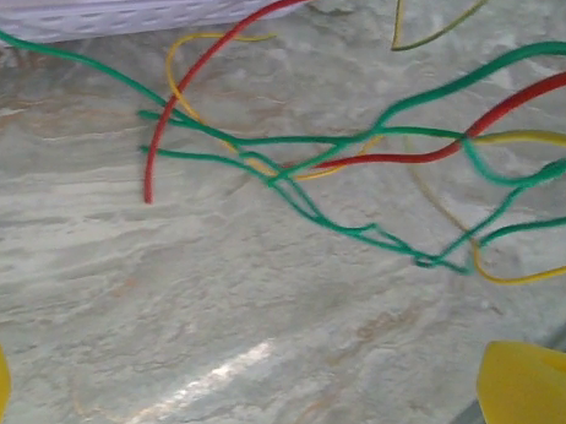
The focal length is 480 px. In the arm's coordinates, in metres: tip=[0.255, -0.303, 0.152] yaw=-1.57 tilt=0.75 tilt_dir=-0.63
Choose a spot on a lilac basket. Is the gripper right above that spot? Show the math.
Lilac basket: pixel (21, 4)
Going straight down, the gripper lands at: (95, 304)
Offset right in the image ≈ -0.041 m
Offset up in the image ≈ 0.089 m
Image right, in the arm's axes = (cos(yaw), sin(yaw)) = (cos(-1.57), sin(-1.57)) = (0.001, -1.000)
Image up, in the arm's axes = (-sin(yaw), cos(yaw)) = (1.000, 0.001)
Move = offset right × image right + offset up × image up = -0.041 × (0.001, -1.000) + 0.089 × (1.000, 0.001) = (0.089, 0.041) m
New position = tip + move = (0.255, -0.303) + (0.089, 0.041) = (0.344, -0.262) m
Length of the move = √(0.089² + 0.041²) = 0.098 m
Lined up (within 0.02 m)? 0.098 ≥ 0.02, so no
